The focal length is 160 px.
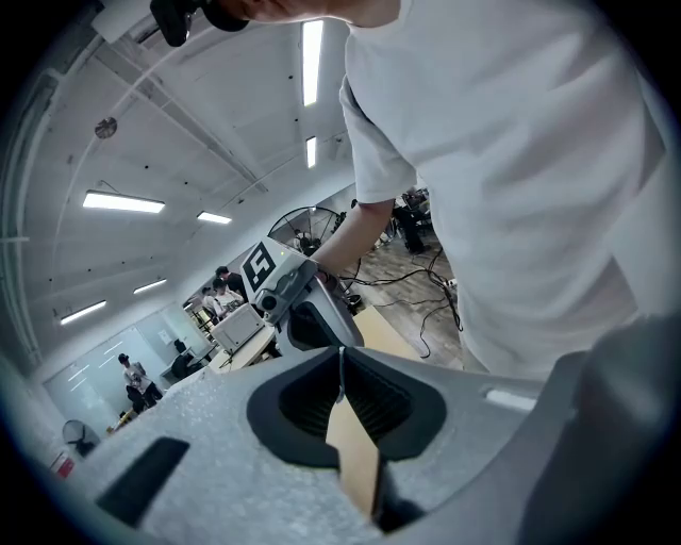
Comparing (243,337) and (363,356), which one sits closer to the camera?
(363,356)

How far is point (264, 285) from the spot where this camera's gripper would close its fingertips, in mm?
133

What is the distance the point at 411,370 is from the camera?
68 millimetres

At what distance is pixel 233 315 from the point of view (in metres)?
1.224

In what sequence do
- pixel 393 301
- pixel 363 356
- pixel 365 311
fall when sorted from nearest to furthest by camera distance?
pixel 363 356
pixel 365 311
pixel 393 301

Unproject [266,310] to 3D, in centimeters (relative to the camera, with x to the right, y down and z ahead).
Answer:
(-9.2, 5.2, 18.5)

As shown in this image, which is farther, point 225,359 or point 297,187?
point 297,187

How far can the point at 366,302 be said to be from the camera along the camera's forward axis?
7.807ft

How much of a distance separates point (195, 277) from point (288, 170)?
4582 millimetres

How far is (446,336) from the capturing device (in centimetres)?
116.8

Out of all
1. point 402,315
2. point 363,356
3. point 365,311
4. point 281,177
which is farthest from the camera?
point 281,177

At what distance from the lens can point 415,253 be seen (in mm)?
2922

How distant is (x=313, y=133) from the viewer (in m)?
3.225

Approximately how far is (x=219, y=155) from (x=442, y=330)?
417.0cm

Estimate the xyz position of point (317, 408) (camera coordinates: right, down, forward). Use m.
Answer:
(-0.014, 0.082, 0.076)

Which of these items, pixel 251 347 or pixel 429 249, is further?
pixel 429 249

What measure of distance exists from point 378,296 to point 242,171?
13.120ft

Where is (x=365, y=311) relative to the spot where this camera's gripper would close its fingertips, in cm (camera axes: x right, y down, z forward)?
(10.6, 14.9, 62.0)

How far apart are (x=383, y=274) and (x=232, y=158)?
3.718 metres

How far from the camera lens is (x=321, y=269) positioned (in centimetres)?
21.9

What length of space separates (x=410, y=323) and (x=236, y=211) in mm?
5455

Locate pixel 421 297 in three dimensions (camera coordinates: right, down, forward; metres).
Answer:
(0.970, 0.354, 1.792)

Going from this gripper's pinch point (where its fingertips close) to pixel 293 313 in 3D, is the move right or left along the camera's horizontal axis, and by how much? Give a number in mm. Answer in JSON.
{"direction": "left", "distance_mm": 67}

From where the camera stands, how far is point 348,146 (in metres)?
4.456

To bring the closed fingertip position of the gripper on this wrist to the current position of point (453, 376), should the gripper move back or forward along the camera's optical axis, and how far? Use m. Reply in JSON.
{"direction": "back", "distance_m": 0.051}

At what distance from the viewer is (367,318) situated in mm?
666

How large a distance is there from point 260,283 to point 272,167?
4852mm
